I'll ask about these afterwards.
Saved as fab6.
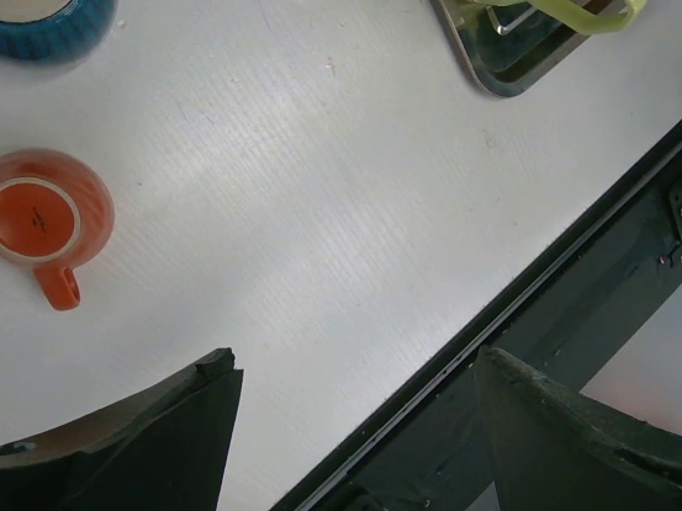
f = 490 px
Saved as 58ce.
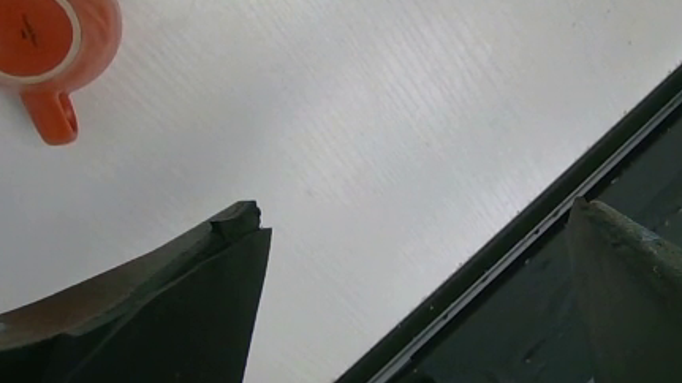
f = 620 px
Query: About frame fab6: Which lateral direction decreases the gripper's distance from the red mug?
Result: left
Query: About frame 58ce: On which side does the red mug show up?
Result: left
